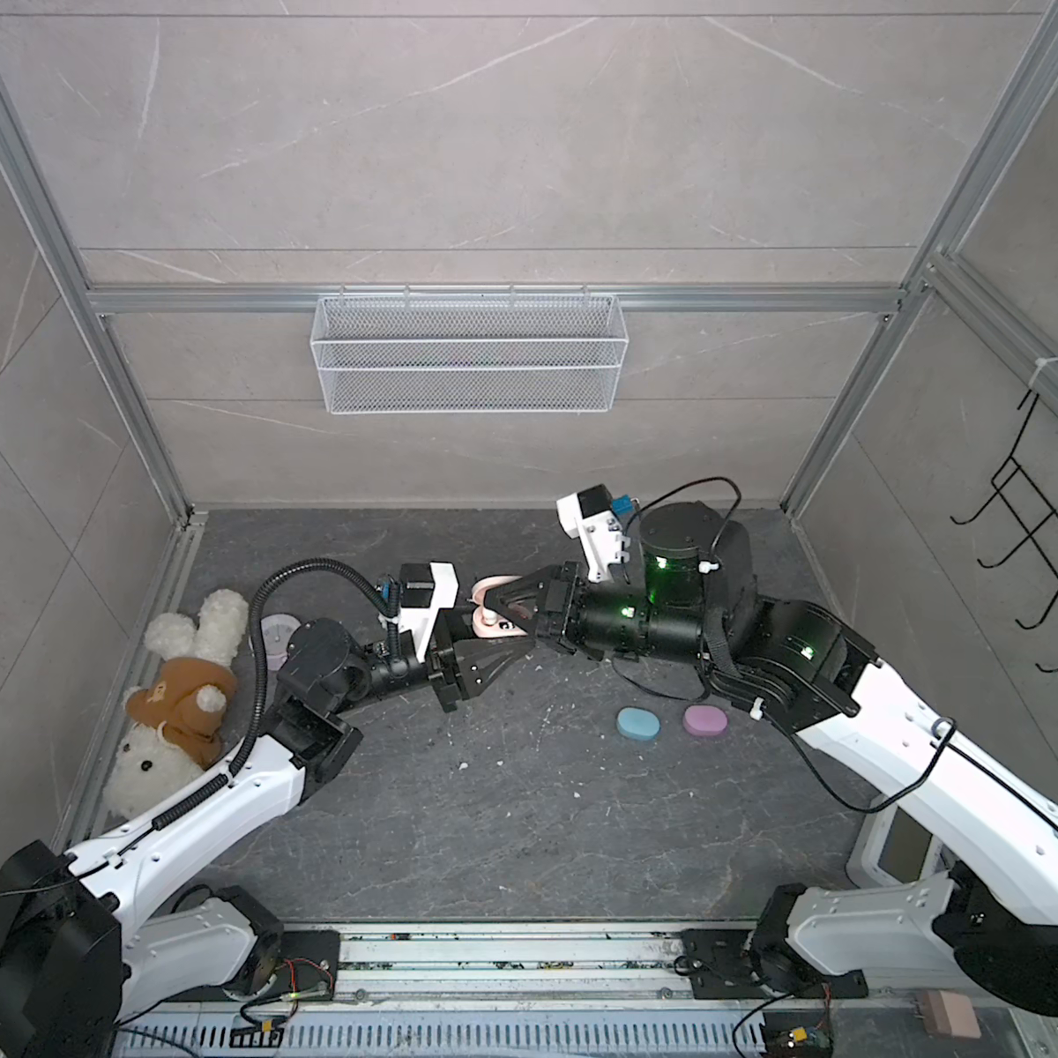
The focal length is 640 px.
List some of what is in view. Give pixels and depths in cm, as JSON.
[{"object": "slotted cable duct rail", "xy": [516, 991], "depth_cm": 74.1}, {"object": "pink block beside rail", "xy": [943, 1013], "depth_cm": 70.1}]
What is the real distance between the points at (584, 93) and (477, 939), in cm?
101.8
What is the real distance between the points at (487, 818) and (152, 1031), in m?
0.443
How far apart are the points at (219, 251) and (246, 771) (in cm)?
72.4
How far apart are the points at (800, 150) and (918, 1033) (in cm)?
104.9
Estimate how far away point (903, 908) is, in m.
0.527
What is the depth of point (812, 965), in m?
0.626
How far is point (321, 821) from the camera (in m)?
0.861
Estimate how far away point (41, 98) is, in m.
0.761
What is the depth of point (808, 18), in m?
0.704
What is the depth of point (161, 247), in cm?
89.5
